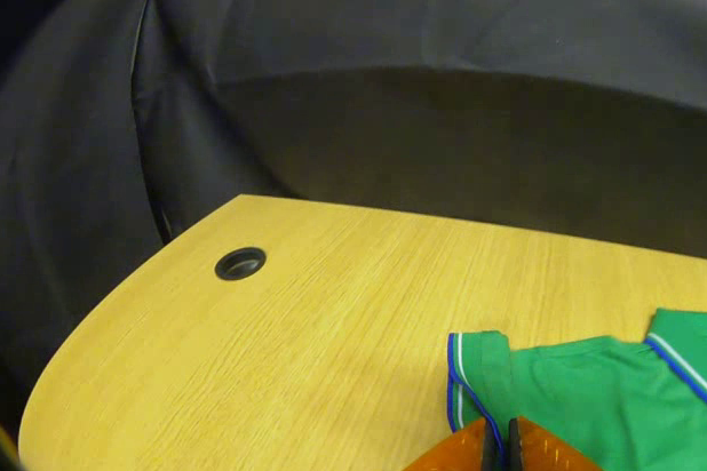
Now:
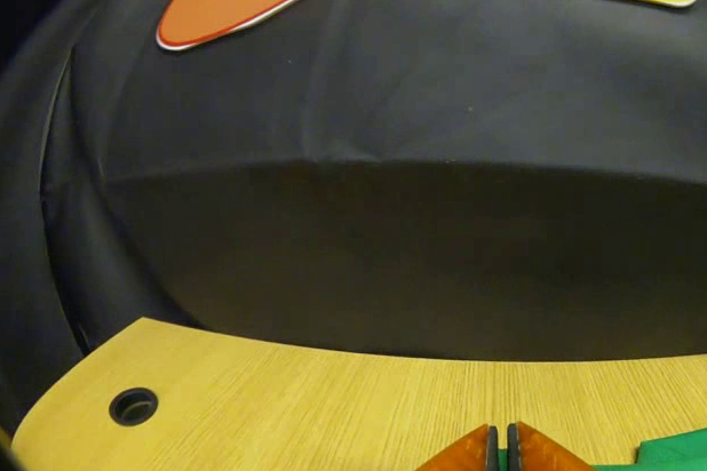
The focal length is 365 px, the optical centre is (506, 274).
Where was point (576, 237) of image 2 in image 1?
[628, 144]
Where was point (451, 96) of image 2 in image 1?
[544, 31]
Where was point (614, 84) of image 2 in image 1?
[671, 35]
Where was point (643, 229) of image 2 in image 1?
[681, 146]
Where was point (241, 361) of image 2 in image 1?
[342, 225]
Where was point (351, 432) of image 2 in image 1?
[438, 274]
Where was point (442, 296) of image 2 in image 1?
[520, 178]
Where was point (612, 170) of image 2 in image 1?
[662, 99]
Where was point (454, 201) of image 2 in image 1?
[540, 107]
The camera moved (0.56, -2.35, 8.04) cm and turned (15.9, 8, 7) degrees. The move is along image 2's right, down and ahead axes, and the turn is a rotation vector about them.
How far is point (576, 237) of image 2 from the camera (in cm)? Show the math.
Match in image 1: (628, 144)
Lens distortion: too large to triangulate
Estimated depth ≈ 23.5 cm
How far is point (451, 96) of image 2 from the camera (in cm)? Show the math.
Match in image 1: (544, 31)
Lens distortion: too large to triangulate
Estimated depth ≈ 20.0 cm
